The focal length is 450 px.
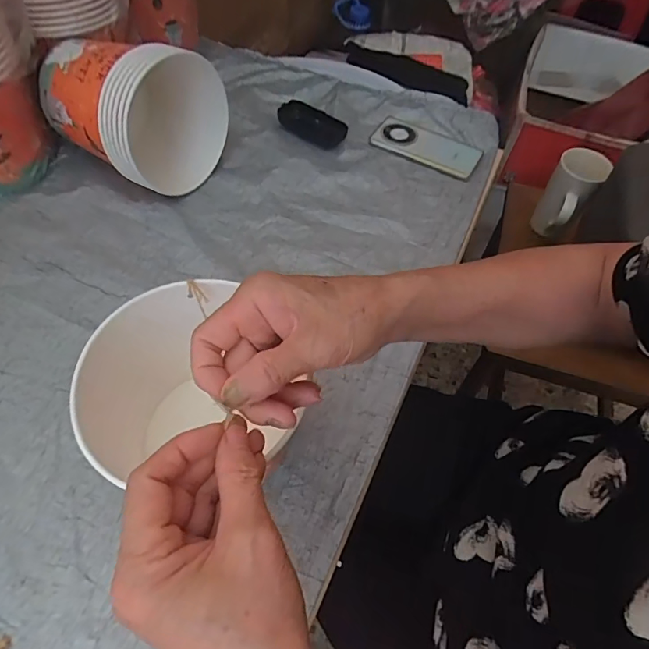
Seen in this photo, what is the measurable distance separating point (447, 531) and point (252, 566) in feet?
0.853

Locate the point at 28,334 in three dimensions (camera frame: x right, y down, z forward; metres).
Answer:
(-0.306, 0.010, 0.465)

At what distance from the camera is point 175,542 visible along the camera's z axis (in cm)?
20.7

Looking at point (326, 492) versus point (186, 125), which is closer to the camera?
point (326, 492)

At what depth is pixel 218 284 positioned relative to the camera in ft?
1.179

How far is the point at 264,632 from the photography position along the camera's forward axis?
0.621ft

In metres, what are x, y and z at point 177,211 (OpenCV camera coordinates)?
(-0.186, -0.143, 0.569)

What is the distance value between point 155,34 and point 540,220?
705mm

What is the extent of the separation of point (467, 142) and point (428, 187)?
0.132 metres

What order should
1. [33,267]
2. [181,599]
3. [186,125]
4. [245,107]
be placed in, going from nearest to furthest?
[181,599], [33,267], [186,125], [245,107]

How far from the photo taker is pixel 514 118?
1.123 m

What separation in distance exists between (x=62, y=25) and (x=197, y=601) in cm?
62.8

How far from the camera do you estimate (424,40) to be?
3.701 feet

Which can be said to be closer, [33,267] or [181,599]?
[181,599]

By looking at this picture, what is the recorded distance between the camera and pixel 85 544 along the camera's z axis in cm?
36.9

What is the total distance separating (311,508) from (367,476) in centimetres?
5.7

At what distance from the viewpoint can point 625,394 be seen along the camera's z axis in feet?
2.297

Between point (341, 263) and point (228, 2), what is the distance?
0.963 m

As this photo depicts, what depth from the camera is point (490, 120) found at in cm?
71.8

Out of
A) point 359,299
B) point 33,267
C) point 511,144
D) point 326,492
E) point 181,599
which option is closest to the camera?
point 181,599

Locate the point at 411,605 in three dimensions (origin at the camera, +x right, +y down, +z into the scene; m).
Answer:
(0.076, 0.247, 0.395)

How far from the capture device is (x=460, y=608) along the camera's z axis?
362 mm
